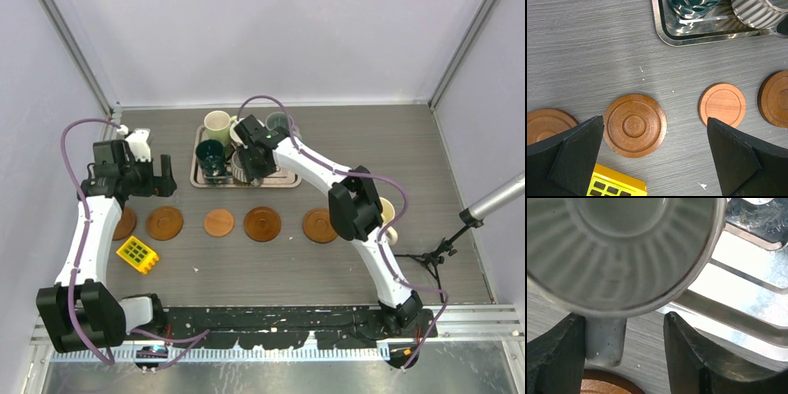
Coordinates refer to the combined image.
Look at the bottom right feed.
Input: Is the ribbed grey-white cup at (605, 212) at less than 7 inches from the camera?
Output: yep
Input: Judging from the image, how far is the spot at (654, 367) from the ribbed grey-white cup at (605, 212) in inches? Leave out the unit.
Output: 5.2
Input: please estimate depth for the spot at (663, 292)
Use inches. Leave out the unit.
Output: 4.5
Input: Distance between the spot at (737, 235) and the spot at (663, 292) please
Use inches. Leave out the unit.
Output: 3.5
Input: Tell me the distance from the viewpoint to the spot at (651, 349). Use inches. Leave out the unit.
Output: 8.5
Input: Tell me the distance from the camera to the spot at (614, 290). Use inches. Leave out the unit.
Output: 4.7
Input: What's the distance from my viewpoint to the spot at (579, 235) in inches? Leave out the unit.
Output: 4.9
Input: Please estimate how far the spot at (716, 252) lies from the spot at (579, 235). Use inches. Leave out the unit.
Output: 3.7
